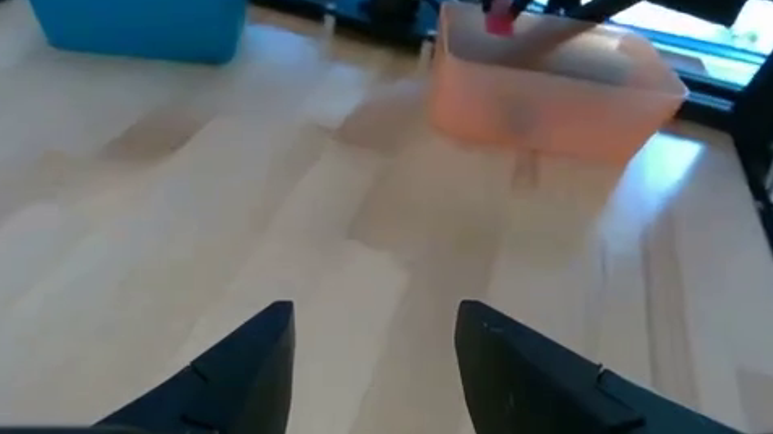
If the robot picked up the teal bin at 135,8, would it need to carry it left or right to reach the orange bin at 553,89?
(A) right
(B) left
(A) right
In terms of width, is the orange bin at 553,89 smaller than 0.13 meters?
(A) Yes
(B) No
(B) No
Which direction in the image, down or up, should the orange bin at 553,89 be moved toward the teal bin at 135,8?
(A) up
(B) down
(A) up
